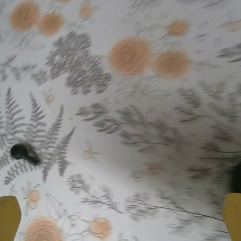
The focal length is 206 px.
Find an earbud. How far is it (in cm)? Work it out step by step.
Location: (24, 153)
Opposite edges: (11, 147), (38, 156)
Size in the image = √((38 - 11)² + (156 - 147)²) = 28 px
True size ≈ 2.8 cm
Depth = focal length × true size / size in the image = 206 × 2.8 / 28 = 20.6 cm
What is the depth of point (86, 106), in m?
0.205
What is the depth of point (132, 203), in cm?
17.7
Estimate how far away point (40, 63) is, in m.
0.229
